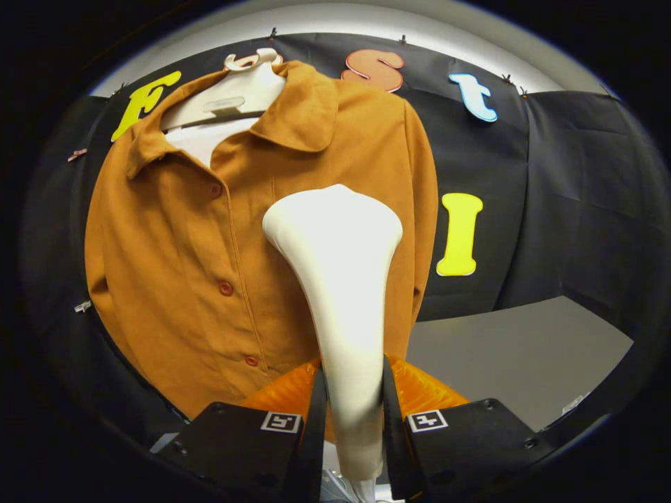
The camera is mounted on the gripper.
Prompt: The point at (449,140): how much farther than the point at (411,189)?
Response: 40.4 cm

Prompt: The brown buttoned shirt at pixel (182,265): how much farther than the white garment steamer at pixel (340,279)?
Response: 6.9 cm

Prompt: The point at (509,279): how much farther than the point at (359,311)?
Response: 68.1 cm

